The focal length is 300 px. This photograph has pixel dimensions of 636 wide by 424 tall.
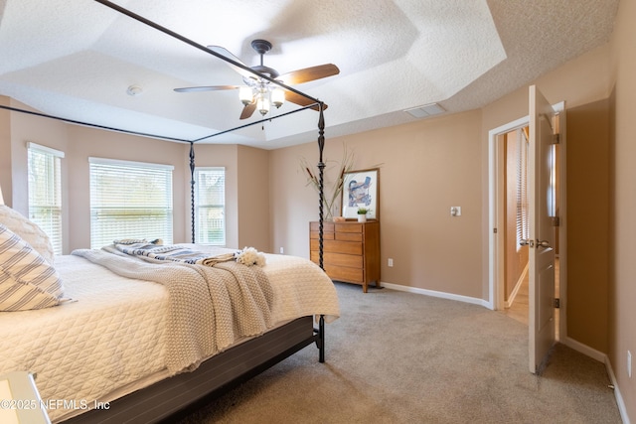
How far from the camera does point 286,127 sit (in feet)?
15.4

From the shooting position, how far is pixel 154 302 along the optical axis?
1399 mm

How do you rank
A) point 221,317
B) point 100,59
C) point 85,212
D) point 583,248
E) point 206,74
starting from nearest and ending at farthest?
point 221,317 → point 583,248 → point 100,59 → point 206,74 → point 85,212

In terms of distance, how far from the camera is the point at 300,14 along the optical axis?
2.36 meters

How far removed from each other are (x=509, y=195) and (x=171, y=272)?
12.8 feet

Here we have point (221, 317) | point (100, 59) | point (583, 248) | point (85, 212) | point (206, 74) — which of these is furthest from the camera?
point (85, 212)

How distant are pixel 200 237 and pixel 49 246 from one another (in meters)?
3.41

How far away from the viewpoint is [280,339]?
2.05 m

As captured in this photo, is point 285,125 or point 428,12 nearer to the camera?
point 428,12

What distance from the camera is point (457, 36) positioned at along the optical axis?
2.49 metres

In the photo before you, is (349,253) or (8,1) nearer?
(8,1)

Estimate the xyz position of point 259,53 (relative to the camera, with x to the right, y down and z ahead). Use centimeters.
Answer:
(-55, -149, 280)

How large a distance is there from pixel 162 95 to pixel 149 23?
242cm

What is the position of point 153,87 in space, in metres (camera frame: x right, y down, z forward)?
(-1.90, -1.44, 3.45)

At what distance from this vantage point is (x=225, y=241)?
212 inches

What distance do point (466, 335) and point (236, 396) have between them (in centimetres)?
207

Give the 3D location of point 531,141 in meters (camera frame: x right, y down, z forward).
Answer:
(1.49, -0.49, 2.09)

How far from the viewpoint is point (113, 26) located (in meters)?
2.46

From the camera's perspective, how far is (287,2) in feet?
7.30

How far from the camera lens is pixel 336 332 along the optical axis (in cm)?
284

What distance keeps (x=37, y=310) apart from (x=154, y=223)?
3.99 m

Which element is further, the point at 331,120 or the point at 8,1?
the point at 331,120

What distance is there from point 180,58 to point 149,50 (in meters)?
0.27
